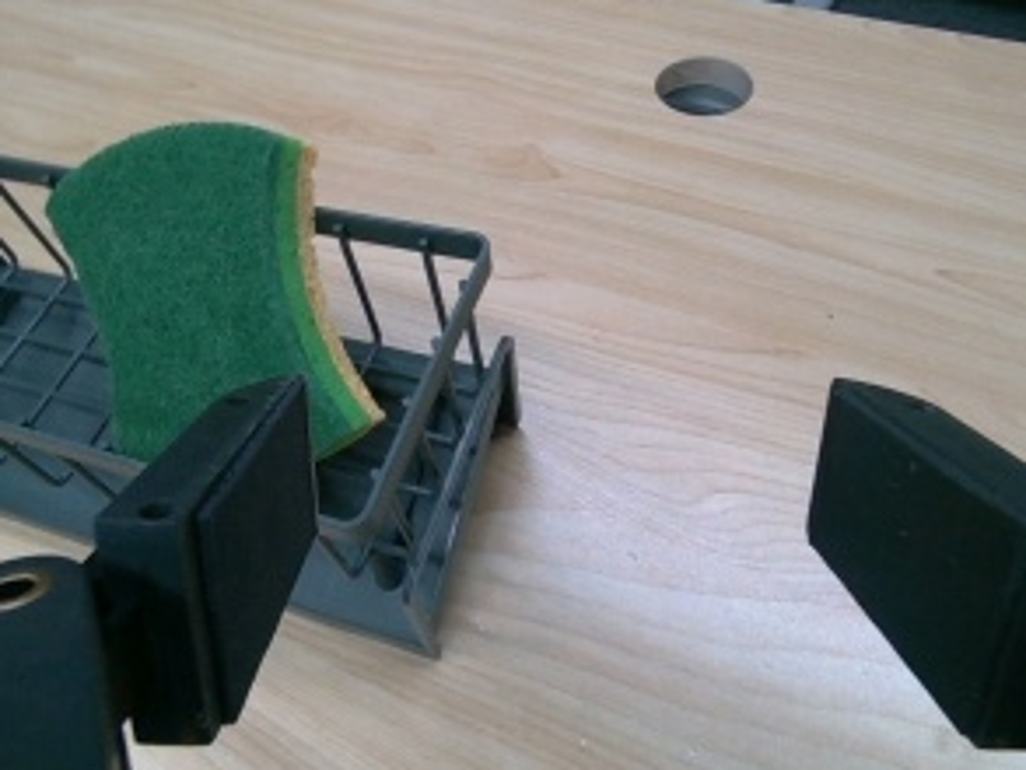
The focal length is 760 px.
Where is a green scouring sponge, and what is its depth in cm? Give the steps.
Location: (180, 215)
Edge pixels: (101, 328), (318, 272)
Span in the image = sqrt((318 - 101)^2 + (328 - 272)^2) = 224 px
Physical span: about 6.3 cm
Depth = focal length * physical span / span in the image = 760 * 6.3 / 224 = 21.4 cm
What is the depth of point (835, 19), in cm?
41.5
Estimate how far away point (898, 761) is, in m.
0.224
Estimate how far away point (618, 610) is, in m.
0.255
